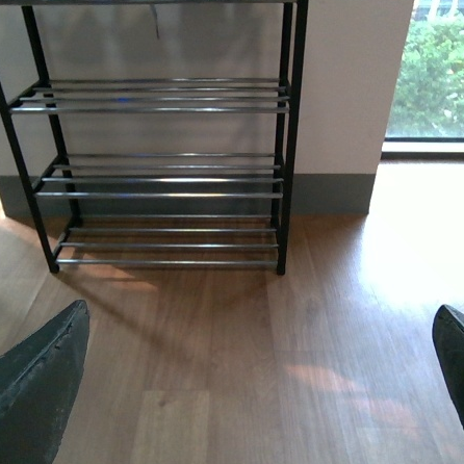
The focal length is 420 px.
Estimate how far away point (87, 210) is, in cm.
112.0
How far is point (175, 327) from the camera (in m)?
0.76
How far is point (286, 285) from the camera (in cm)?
84.9
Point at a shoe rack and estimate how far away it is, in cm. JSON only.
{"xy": [76, 171], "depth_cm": 104.7}
